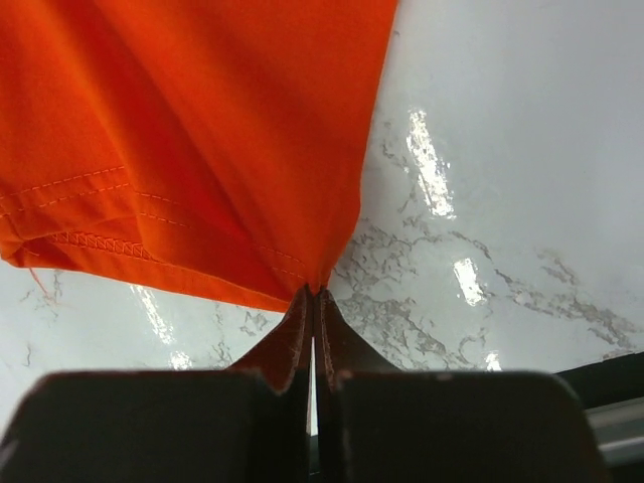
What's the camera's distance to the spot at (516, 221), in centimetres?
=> 13.7 centimetres from the camera.
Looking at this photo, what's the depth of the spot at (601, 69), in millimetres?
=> It's 120 millimetres away.
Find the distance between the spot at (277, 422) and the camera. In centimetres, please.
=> I'd estimate 4.6 centimetres.
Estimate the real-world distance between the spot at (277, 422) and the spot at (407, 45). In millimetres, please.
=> Straight line: 118 millimetres.
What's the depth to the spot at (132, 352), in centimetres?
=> Roughly 17.1 centimetres from the viewpoint.
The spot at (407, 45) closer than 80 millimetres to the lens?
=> No
